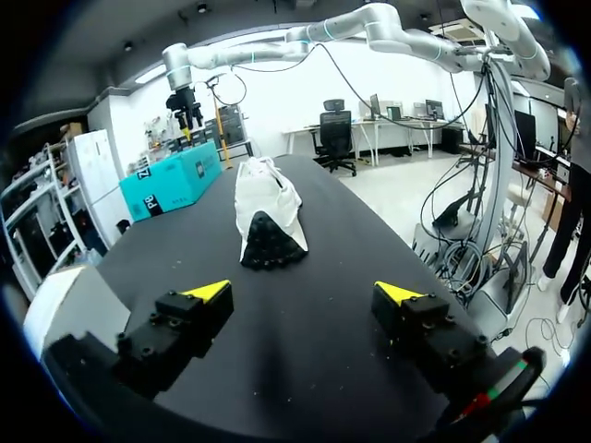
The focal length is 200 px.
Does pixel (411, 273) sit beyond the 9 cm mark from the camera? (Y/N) Y
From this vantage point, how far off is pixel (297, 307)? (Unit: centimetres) 18.4 cm
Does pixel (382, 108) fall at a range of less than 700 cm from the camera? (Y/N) Y
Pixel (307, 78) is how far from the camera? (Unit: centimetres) 269.3 cm
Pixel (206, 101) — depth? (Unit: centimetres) 244.1 cm
